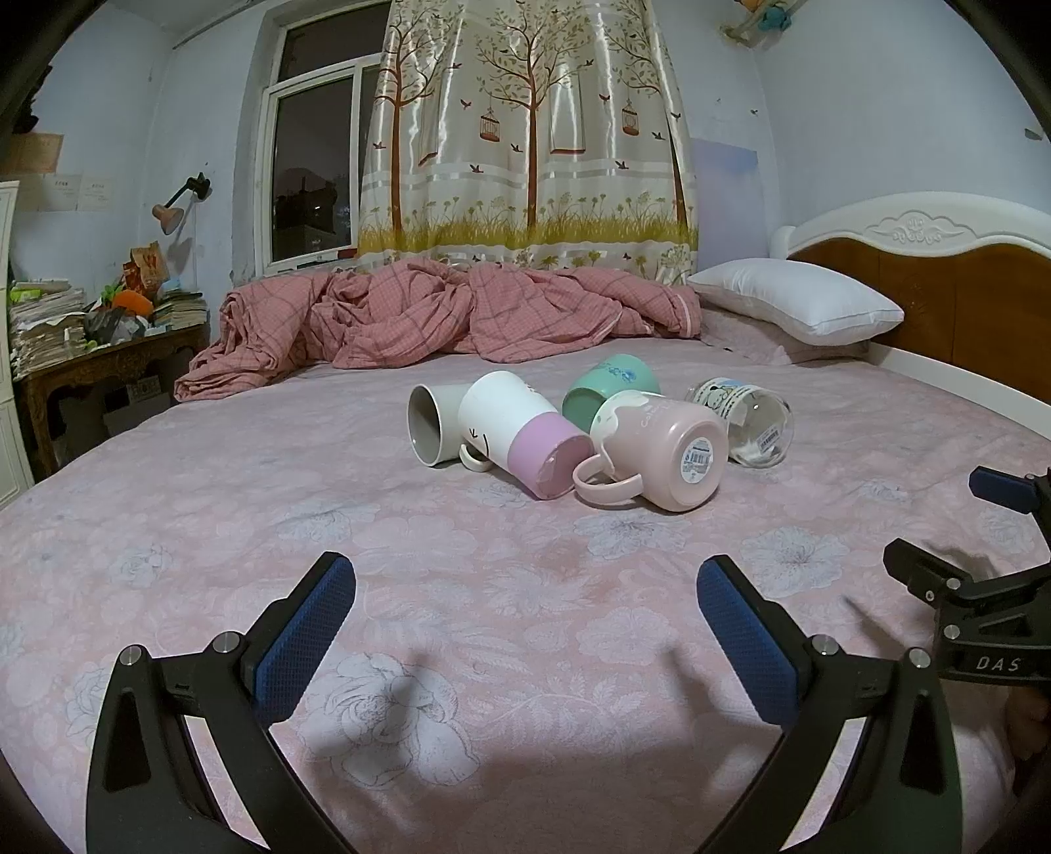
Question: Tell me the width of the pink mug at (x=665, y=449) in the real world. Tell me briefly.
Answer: My estimate is 7.4 cm.

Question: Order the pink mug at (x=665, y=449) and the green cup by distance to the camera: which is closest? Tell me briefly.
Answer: The pink mug, it seems.

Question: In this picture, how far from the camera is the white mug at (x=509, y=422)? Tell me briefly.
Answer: 32.7 cm or so.

